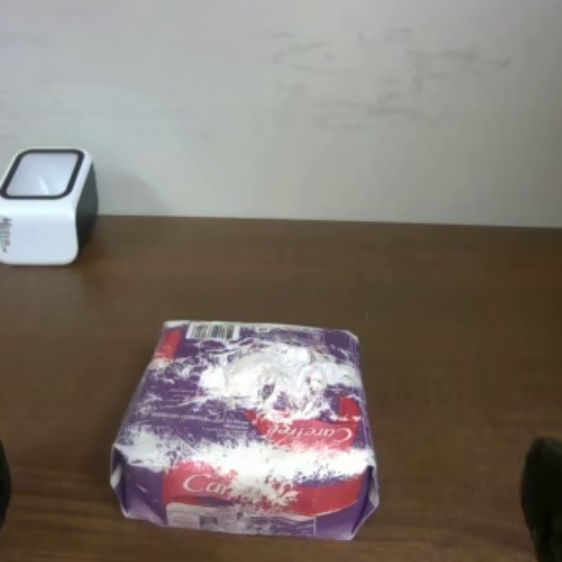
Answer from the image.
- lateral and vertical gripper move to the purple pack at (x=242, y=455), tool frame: 0.8cm to the left / 10.5cm down.
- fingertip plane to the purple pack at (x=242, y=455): 11.2cm.
